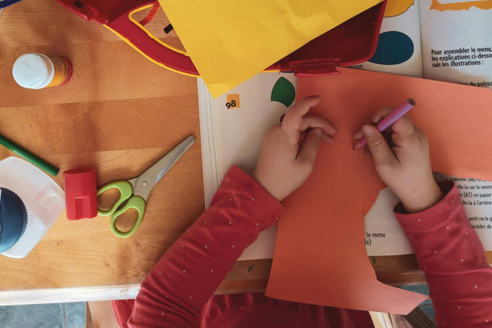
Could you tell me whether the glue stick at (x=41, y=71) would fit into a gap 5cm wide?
yes
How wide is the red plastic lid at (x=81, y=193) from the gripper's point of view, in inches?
Around 1.4in, I'd say.
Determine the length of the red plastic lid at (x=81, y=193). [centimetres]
Around 5.6cm long.
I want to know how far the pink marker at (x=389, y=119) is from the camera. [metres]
About 0.456m from the camera.
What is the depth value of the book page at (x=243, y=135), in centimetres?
That's 50.3cm.
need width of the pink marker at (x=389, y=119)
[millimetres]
I'd say 9mm.
